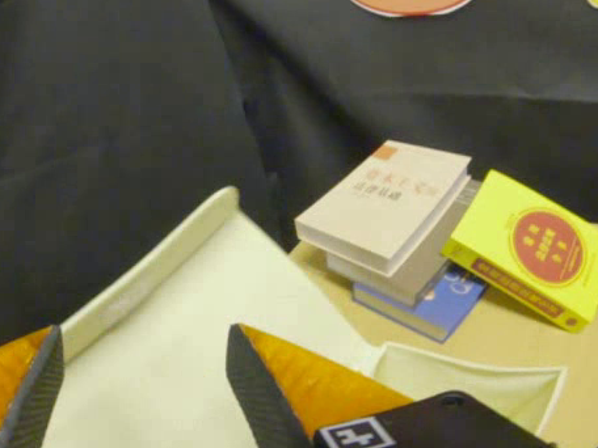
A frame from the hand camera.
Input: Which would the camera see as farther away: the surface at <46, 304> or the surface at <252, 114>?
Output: The surface at <252, 114>
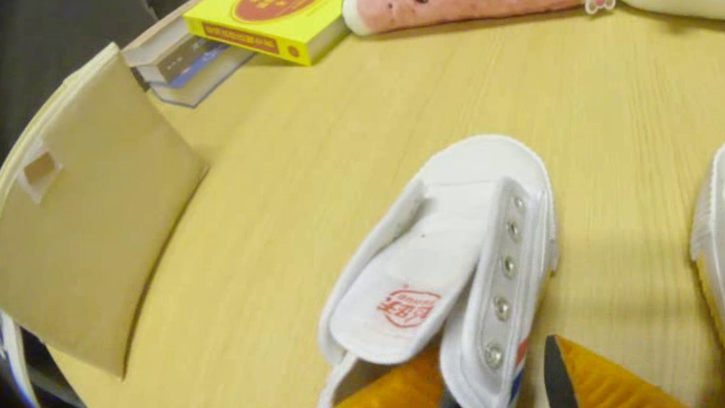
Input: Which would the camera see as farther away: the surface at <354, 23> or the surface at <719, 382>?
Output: The surface at <354, 23>
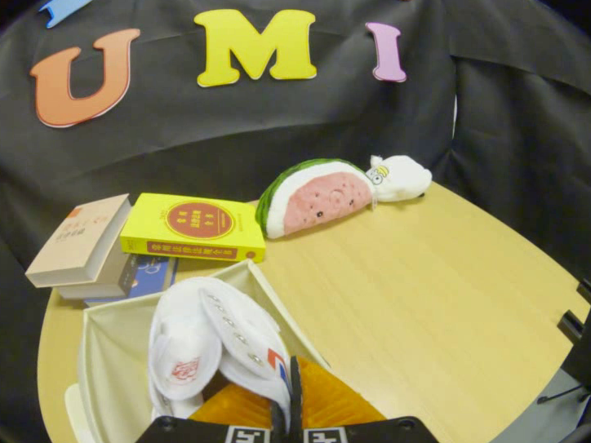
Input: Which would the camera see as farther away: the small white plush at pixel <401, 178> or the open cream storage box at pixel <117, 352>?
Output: The small white plush
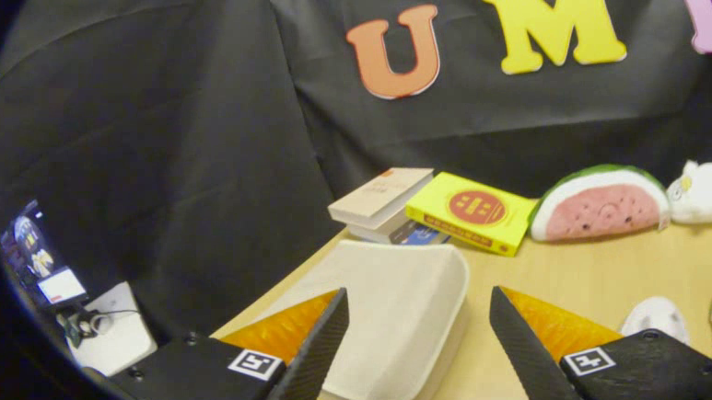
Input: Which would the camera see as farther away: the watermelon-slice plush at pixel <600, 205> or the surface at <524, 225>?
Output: The surface at <524, 225>
